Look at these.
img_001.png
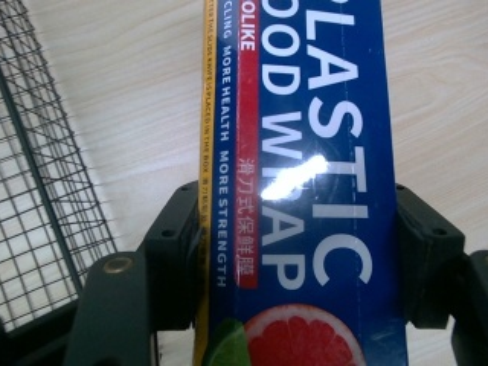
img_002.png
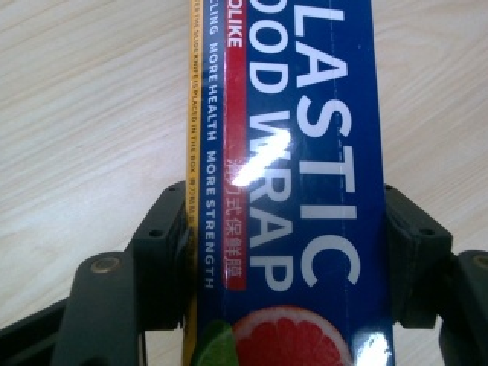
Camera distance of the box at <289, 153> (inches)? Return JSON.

{"answer_in": 2.9}

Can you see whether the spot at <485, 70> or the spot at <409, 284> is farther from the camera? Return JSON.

{"answer": "spot at <485, 70>"}

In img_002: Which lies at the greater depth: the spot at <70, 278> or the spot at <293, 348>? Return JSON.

{"answer": "spot at <70, 278>"}

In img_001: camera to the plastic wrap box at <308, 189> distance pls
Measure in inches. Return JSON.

{"answer_in": 2.9}

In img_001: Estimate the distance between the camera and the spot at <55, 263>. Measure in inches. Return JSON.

{"answer_in": 9.1}

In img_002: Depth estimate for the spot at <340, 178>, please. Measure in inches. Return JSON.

{"answer_in": 3.0}

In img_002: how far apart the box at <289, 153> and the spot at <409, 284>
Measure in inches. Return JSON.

{"answer_in": 1.5}

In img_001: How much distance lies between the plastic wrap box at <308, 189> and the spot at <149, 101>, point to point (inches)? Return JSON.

{"answer_in": 7.7}

